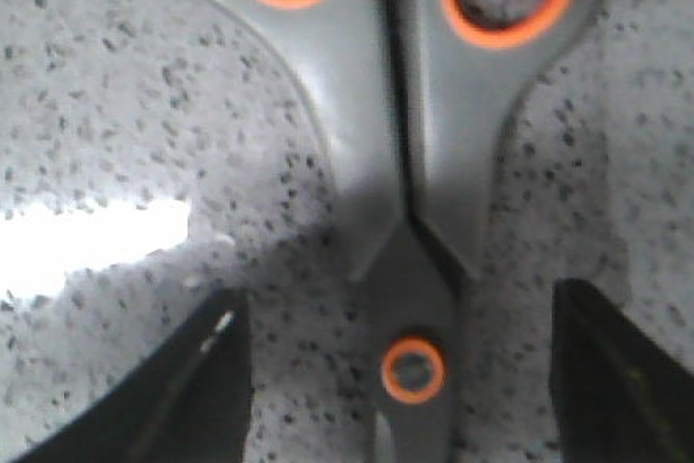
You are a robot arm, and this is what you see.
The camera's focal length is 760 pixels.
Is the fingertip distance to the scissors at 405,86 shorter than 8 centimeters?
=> yes
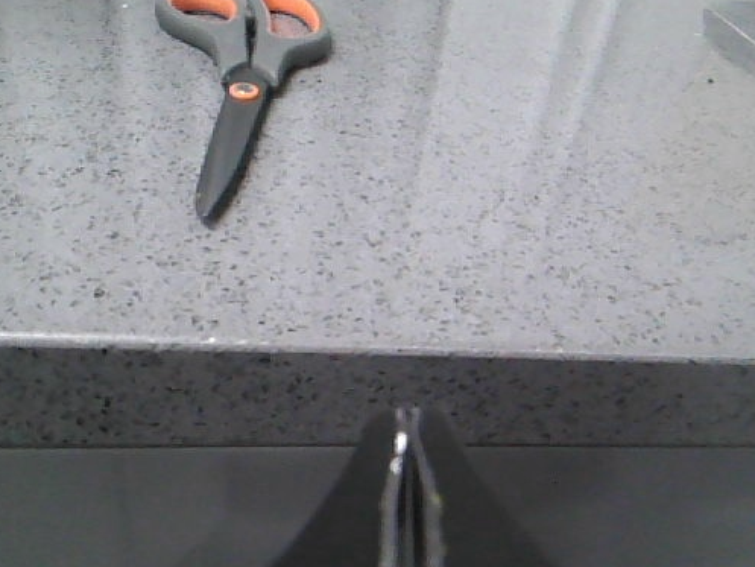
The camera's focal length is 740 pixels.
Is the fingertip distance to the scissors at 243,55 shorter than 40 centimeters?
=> yes
